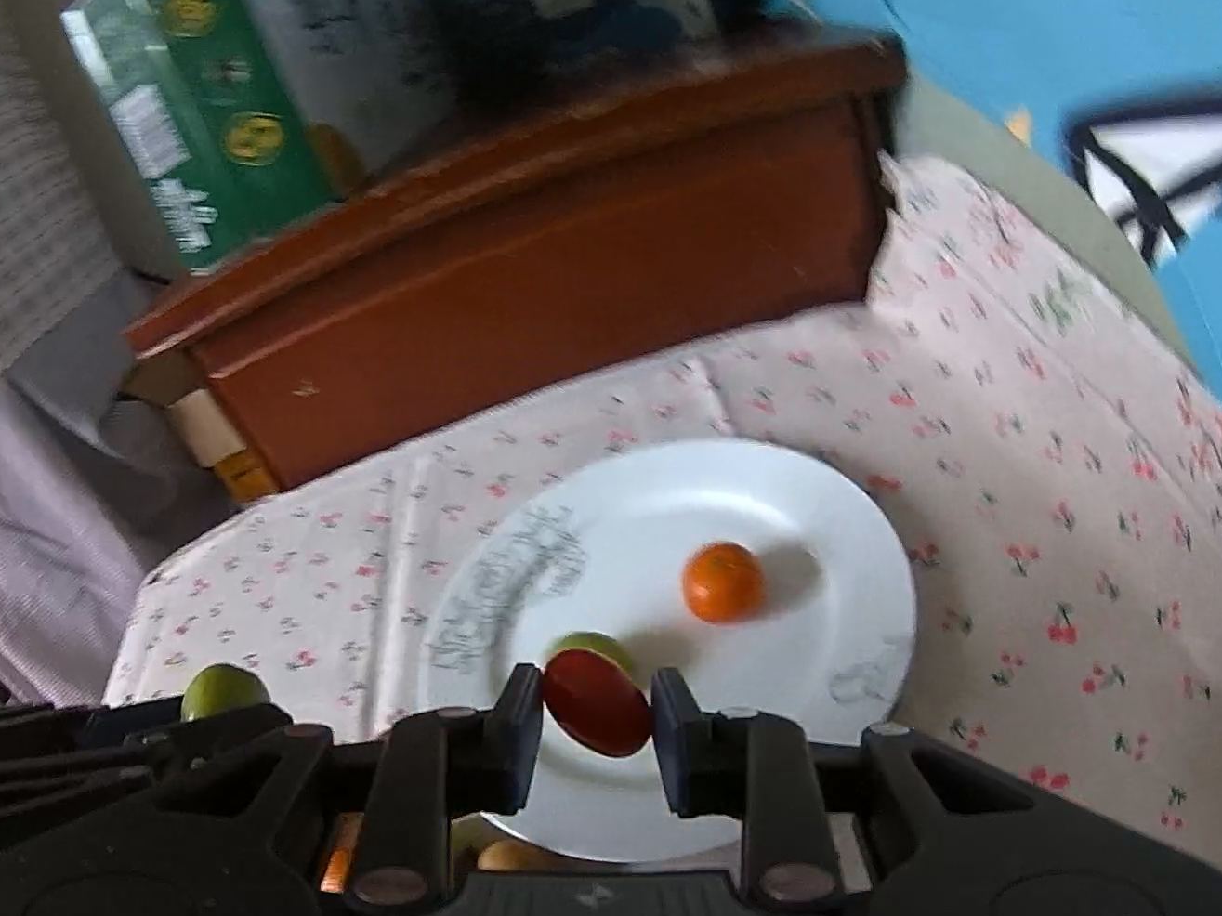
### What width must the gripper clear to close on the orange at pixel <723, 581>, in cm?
Just about 3.2 cm.

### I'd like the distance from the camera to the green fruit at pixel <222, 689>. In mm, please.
Around 183 mm.

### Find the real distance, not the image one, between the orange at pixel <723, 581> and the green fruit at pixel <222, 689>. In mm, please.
Roughly 181 mm in a straight line.

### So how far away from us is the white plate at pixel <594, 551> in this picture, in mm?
Close to 327 mm.

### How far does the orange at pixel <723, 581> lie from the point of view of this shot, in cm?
26.0 cm.

